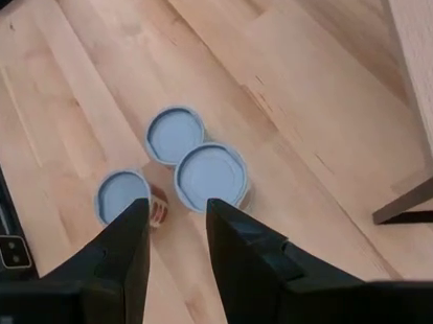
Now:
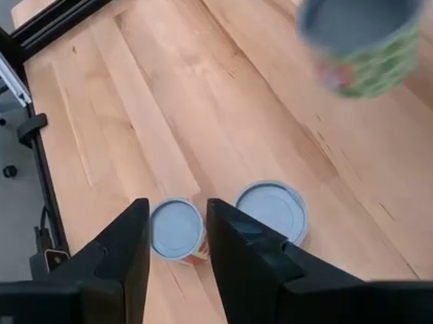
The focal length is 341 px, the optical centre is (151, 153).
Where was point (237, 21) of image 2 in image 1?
out of view
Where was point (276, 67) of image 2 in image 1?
[215, 31]
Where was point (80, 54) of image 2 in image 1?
[18, 32]
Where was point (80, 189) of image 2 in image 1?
[29, 172]
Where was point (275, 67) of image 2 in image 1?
[214, 31]
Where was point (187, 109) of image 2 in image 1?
[131, 80]
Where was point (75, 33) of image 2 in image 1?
[11, 10]
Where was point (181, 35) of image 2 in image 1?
[120, 4]
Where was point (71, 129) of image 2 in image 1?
[15, 110]
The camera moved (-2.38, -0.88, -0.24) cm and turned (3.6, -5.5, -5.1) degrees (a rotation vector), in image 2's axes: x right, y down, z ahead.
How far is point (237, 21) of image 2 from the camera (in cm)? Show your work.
Match in image 1: out of view, so can't triangulate
Depth ≈ 48.8 cm
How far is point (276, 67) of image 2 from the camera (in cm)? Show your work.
Match in image 1: (215, 31)
Lens distortion: small
Without the rotation = (215, 31) rotated by (-3.6, 5.5, 5.1) degrees = (258, 60)
Shift in x = 258 − 276 = -18 px
Pixels from centre = 258 − 151 = 107 px
Depth = (focal length × move right − pixels from centre × move ahead) ÷ shift = (341 × (-2.38) − 107 × (-0.24)) ÷ (-18) = (-811.58 − (-25.68)) ÷ (-18) = -785.9 ÷ (-18) = 43.7 cm
